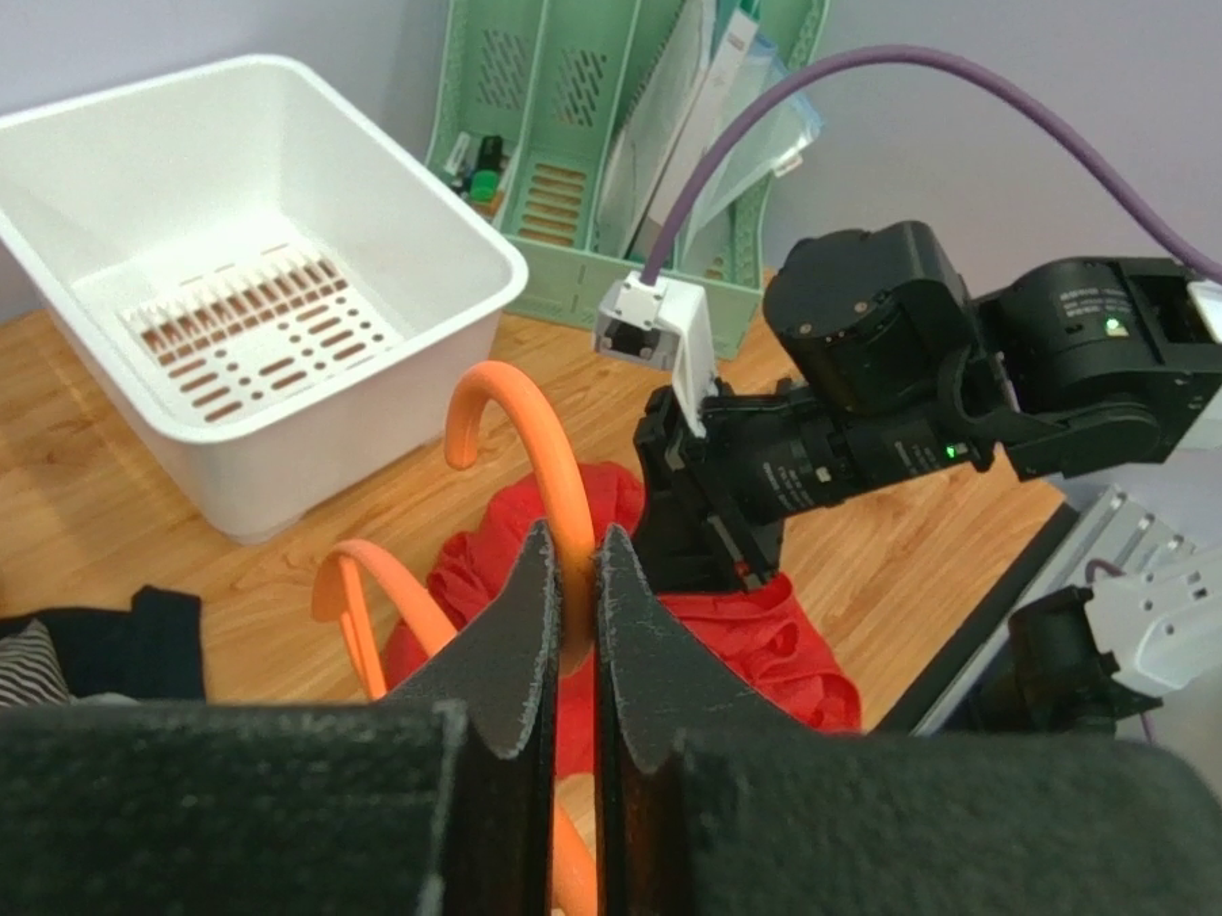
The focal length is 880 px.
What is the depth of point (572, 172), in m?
0.994
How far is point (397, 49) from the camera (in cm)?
85.6
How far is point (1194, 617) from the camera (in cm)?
49.3
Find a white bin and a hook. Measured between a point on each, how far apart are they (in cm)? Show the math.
White bin: pixel (277, 281), depth ~ 78.0 cm
Hook: pixel (571, 534), depth ~ 13.2 cm
Offset in the image plane ~ 31.3 cm
Depth offset = 78.0 - 13.2 = 64.8 cm
Total distance = sqrt(offset in the image plane**2 + depth offset**2) = sqrt(31.3**2 + 64.8**2) = 72.0 cm
